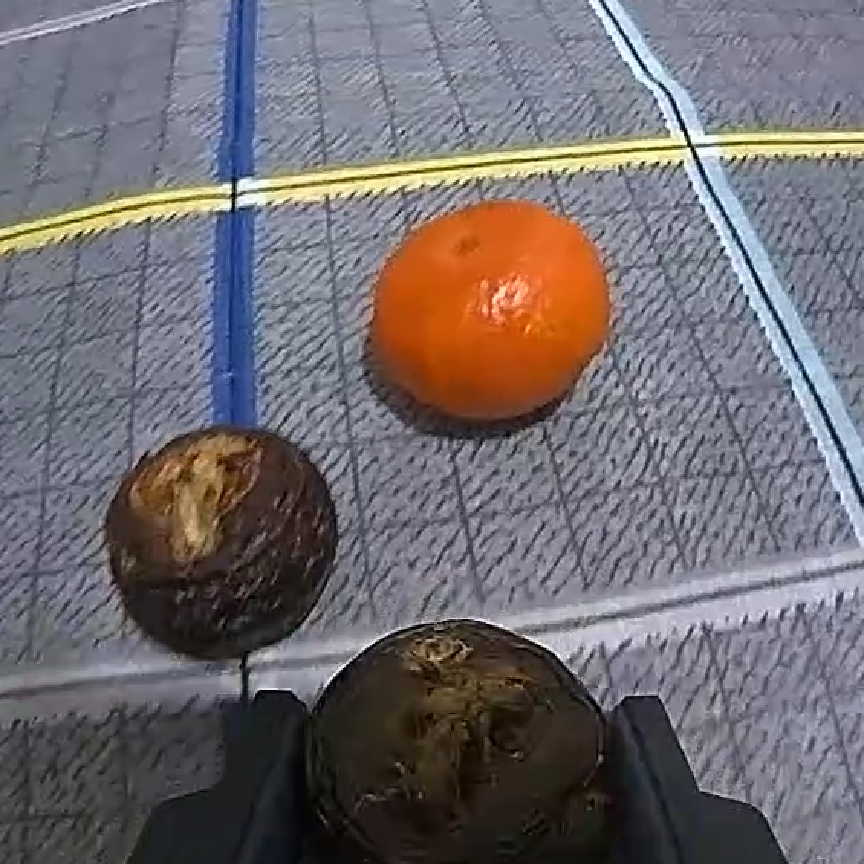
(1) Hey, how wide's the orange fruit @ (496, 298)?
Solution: For the orange fruit @ (496, 298), the width is 3.7 centimeters.
